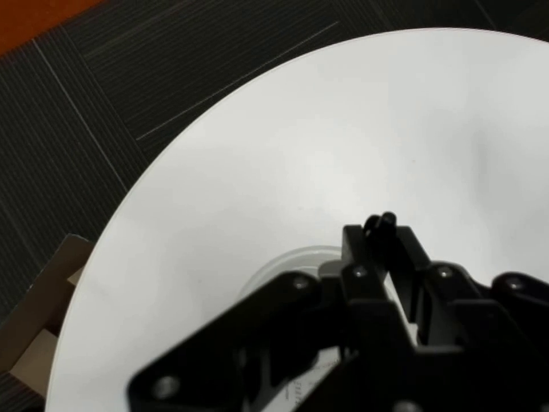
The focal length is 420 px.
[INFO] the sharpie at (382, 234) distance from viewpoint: 16.2 cm
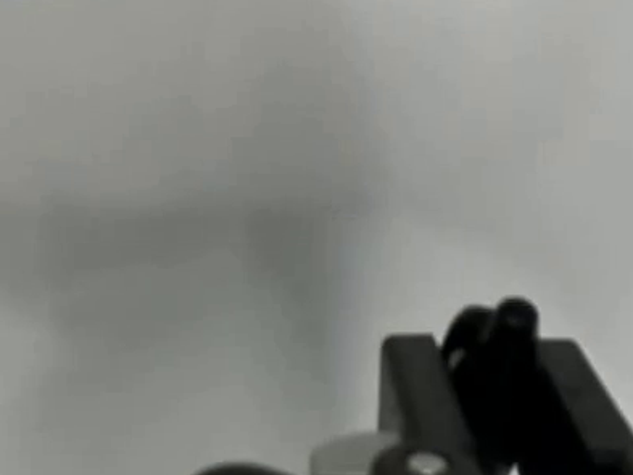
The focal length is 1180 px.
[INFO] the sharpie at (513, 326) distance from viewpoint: 16.5 cm
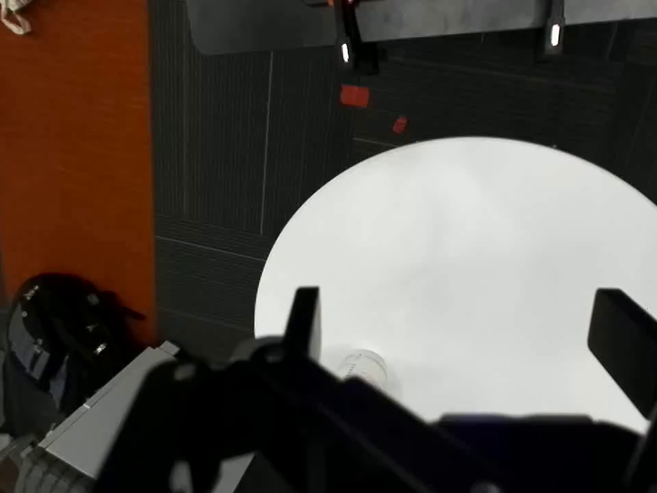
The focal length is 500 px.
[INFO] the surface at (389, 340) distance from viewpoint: 68.4 cm
